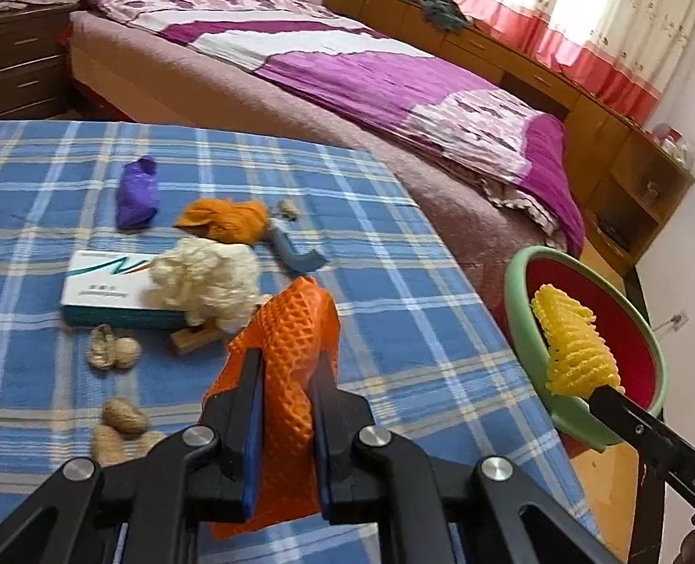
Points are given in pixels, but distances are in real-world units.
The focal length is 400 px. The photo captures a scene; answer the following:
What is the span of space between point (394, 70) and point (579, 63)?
232.0cm

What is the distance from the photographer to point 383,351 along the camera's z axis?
280 millimetres

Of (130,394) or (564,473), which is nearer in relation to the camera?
(130,394)

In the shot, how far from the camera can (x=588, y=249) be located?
7.028 ft

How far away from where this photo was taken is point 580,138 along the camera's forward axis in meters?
2.402

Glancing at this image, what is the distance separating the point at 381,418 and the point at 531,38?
3363 mm

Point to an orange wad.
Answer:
[227,219]

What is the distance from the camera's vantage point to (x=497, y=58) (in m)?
2.519

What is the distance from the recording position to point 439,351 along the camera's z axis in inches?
11.83

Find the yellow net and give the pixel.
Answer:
(573,342)

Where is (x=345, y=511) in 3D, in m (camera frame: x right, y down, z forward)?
(0.001, 0.045, 0.068)

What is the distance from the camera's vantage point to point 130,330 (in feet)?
0.698

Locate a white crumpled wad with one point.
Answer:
(204,277)

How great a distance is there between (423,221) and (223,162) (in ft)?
0.747

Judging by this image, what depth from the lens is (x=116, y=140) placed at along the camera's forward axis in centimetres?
34.4

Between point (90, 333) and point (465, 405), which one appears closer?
point (90, 333)

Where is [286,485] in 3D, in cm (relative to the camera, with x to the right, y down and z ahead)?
(-1.5, 5.5, 9.6)

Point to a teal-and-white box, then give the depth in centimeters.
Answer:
[105,290], 20.3 centimeters

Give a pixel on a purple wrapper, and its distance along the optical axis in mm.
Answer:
[138,200], 268 mm

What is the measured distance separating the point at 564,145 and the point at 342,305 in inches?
87.31

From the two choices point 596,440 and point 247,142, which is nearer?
point 596,440

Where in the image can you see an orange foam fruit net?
(291, 342)

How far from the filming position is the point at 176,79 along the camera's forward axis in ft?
3.067
